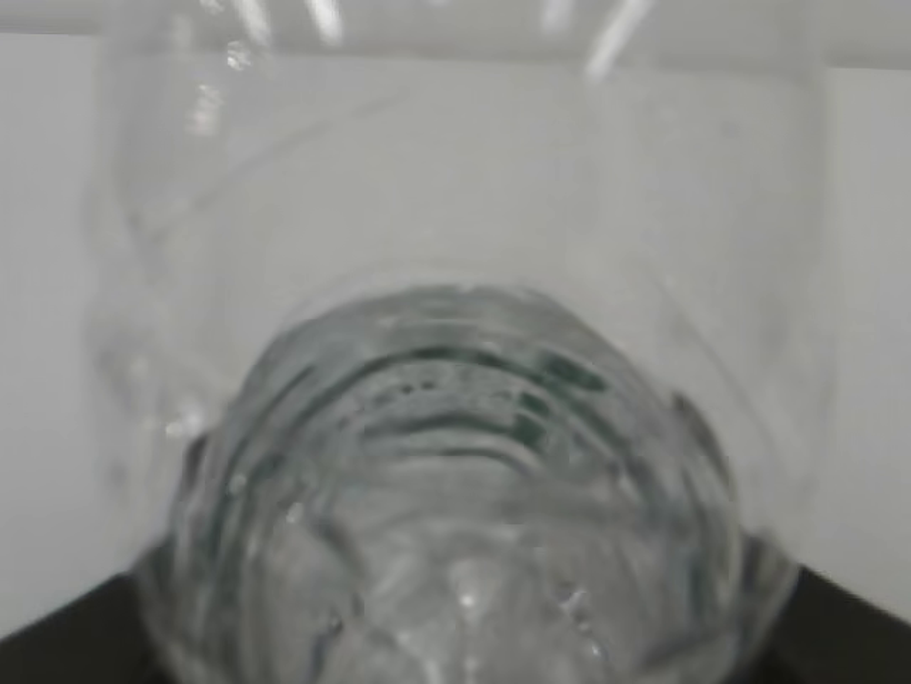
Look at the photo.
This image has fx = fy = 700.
Only counting the approach direction, the bottle near (356, 220) is forward of the fingertip plane by 16.5cm.
The left/right displacement of the bottle near (356, 220) relative to the tool tip is 3.4cm to the left.
